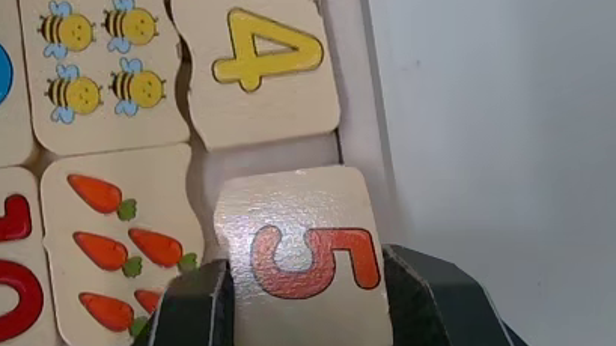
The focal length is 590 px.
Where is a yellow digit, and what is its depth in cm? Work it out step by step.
Position in the image: (303, 51)
Edges: (259, 85), (280, 24)
Span in pixels = √((280 − 259)² + (85 − 24)²) = 65 px
Physical span ≈ 1.2 cm
Depth = focal length × physical span ÷ span in pixels = 590 × 1.2 ÷ 65 = 10.9 cm
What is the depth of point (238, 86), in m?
0.112
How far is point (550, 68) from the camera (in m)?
0.120
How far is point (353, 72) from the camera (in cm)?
11.5
